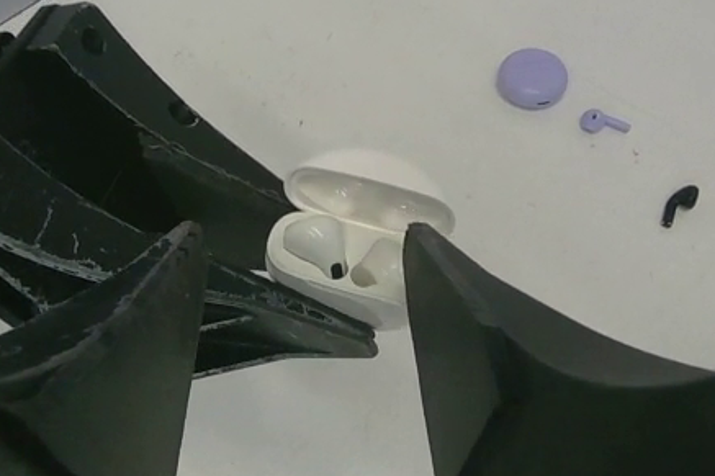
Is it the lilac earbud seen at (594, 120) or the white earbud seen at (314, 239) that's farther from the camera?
The lilac earbud, by depth.
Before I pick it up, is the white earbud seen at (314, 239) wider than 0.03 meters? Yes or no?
No
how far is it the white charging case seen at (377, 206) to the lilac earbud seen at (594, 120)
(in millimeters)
328 millimeters or so.
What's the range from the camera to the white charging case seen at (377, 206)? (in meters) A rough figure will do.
Its depth is about 0.18 meters.
